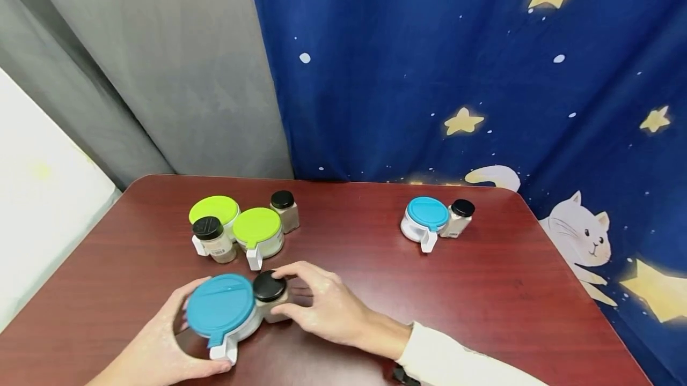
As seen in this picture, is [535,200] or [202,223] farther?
[535,200]

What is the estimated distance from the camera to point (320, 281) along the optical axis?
305 mm

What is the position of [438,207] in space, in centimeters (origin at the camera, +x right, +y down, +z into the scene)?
(18.3, 3.5, 52.4)

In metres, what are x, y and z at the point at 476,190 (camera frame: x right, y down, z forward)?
(0.346, -0.006, 0.692)

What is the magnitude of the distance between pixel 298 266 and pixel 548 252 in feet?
1.819

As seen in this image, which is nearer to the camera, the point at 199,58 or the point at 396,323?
the point at 396,323

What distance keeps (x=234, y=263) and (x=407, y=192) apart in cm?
44.1

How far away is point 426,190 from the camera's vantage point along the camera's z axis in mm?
674

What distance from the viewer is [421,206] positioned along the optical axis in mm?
524

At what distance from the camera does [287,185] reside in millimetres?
654

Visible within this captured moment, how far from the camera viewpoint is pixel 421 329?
308mm

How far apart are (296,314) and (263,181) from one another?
0.429 meters

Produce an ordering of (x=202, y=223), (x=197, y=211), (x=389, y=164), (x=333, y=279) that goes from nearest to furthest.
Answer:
(x=333, y=279), (x=202, y=223), (x=197, y=211), (x=389, y=164)

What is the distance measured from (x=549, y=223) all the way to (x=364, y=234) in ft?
1.416

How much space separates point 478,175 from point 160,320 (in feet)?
2.339

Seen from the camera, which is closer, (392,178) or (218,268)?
(218,268)

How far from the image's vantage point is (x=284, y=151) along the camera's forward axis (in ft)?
1.906

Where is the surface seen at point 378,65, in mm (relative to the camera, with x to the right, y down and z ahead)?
(48, -240, 433)

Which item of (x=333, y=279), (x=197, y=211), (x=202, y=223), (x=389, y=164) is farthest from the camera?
(x=389, y=164)

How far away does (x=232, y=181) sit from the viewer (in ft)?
2.157

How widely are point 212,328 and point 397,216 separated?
42.0cm

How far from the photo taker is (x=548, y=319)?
17.59 inches

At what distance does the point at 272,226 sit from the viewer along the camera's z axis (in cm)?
45.9
